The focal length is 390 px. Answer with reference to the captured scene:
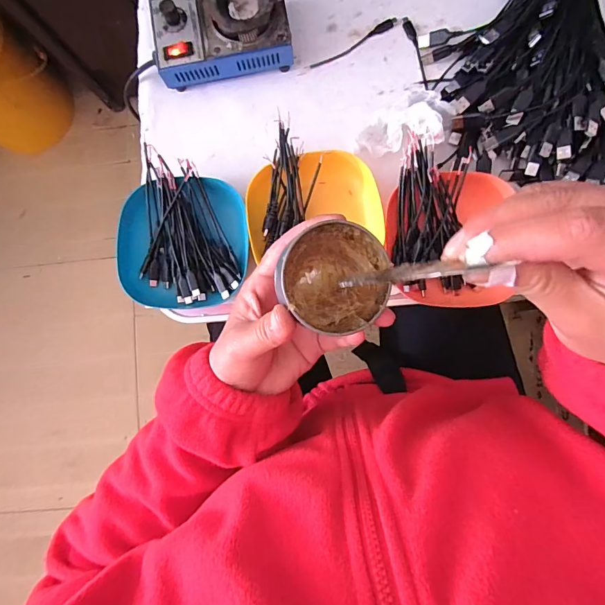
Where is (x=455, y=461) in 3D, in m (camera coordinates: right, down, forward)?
(0.094, 0.096, 0.241)

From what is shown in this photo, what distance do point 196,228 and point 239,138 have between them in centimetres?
12.0

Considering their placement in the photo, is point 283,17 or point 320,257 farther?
point 283,17

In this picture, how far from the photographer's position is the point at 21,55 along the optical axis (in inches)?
32.75

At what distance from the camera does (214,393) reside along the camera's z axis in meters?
0.273

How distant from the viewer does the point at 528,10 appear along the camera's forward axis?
38.6 centimetres

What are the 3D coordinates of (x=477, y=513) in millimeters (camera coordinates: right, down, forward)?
(92, 111, 209)

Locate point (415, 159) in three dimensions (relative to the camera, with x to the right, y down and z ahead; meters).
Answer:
(0.115, -0.146, 0.388)

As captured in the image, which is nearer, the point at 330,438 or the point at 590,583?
the point at 590,583

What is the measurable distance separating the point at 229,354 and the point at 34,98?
996mm

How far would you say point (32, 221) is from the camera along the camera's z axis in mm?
1024

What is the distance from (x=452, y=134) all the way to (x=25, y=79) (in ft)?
3.081

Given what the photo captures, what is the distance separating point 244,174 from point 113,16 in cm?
58.4

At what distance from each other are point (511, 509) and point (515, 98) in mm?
370

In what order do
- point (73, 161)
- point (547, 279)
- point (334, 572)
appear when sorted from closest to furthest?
point (547, 279) < point (334, 572) < point (73, 161)

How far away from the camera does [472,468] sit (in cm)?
23.7

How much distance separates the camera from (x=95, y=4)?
711mm

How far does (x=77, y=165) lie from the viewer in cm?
101.6

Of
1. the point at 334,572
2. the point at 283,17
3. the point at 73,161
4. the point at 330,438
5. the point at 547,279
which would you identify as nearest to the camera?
the point at 547,279

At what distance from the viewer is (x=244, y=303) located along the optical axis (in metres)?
0.273

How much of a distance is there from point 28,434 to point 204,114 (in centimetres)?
98.0

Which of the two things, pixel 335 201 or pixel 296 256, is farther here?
pixel 335 201

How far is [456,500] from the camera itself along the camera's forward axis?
0.712 ft
